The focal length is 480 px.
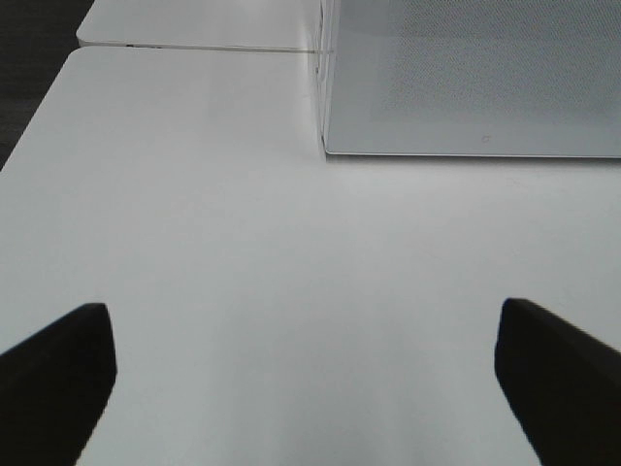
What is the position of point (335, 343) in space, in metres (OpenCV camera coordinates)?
(0.022, 0.109, 0.400)

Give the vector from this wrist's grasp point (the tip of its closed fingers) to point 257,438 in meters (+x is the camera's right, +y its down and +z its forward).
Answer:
(-0.037, 0.131, 0.227)

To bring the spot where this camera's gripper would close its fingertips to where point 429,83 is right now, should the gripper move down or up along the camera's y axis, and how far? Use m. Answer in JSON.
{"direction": "up", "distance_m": 0.156}

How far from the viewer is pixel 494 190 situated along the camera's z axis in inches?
20.74

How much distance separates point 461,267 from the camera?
1.494 feet

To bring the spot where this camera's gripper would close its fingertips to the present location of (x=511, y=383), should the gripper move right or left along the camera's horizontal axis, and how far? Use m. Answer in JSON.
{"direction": "right", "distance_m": 0.048}

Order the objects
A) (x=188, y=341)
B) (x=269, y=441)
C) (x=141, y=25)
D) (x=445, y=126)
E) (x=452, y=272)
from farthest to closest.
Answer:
1. (x=141, y=25)
2. (x=445, y=126)
3. (x=452, y=272)
4. (x=188, y=341)
5. (x=269, y=441)

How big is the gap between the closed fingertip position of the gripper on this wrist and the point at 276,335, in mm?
292

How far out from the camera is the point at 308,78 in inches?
26.14

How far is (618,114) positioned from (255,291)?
411mm

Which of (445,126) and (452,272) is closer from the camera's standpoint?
(452,272)

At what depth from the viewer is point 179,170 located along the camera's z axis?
20.96 inches

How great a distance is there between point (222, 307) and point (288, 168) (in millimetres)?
187

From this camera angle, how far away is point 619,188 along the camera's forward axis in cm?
53.5

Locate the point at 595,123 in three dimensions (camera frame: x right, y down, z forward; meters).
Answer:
(0.300, -0.092, 0.507)

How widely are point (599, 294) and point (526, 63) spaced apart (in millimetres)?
222

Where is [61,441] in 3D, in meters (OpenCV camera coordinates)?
(-0.049, 0.046, 0.097)

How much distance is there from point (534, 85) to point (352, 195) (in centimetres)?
20.6

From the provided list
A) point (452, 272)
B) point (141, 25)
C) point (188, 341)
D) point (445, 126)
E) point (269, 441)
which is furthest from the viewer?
point (141, 25)

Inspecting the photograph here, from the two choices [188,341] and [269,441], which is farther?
[188,341]

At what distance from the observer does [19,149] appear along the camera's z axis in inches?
21.53

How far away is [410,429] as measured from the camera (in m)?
0.36

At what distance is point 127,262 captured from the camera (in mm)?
447

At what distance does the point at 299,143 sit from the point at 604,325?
1.171 feet

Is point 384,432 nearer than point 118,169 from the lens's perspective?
Yes

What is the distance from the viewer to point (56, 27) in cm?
250.2
